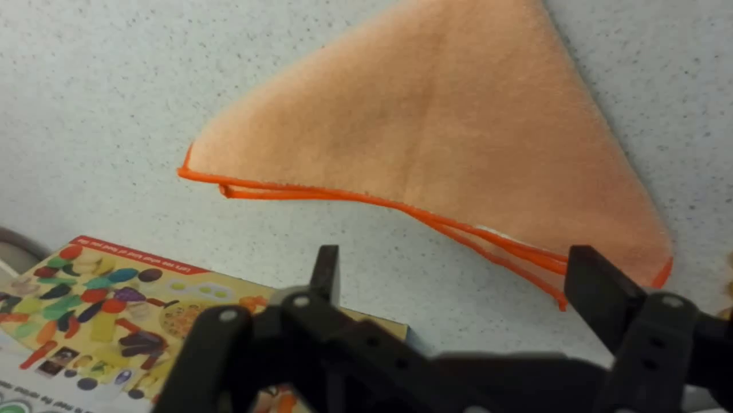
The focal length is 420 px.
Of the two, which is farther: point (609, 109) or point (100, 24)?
point (100, 24)

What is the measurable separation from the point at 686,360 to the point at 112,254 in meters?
0.366

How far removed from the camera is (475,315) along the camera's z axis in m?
0.278

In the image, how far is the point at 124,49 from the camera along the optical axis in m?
0.254

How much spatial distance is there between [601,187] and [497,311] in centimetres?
10.5

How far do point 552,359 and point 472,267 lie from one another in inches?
6.58

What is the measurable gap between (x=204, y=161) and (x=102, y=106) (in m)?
0.098

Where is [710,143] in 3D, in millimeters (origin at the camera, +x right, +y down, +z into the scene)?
(157, -29, 192)

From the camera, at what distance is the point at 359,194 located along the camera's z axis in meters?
0.244

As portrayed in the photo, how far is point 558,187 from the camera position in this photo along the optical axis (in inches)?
8.41

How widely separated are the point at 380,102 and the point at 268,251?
0.146m

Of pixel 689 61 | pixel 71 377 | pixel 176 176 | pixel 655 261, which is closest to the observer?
pixel 689 61

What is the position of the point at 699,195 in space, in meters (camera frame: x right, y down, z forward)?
(0.161, -0.005, 0.204)

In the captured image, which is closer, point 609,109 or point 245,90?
point 609,109

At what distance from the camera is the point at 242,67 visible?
0.239 meters

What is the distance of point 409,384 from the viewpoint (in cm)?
7.8

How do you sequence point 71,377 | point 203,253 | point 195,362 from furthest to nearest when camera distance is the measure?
1. point 203,253
2. point 71,377
3. point 195,362

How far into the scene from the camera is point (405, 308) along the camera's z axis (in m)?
0.293

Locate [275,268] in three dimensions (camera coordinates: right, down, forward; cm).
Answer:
(-6.8, 4.5, 31.0)

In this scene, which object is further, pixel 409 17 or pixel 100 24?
pixel 100 24

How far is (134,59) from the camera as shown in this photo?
0.838ft

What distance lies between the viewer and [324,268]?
136 mm

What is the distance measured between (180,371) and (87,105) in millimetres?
265
